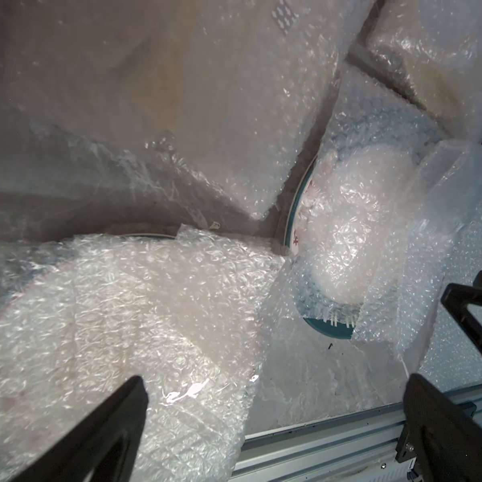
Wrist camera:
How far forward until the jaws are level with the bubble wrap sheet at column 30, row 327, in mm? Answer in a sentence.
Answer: Along the gripper's pointing direction, the bubble wrap sheet at column 30, row 327 lies ahead of the fingertips by 45 millimetres.
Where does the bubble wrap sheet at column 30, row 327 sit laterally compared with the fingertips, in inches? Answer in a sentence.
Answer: In the left-right direction, the bubble wrap sheet at column 30, row 327 is displaced from the claw by 5.1 inches to the left.
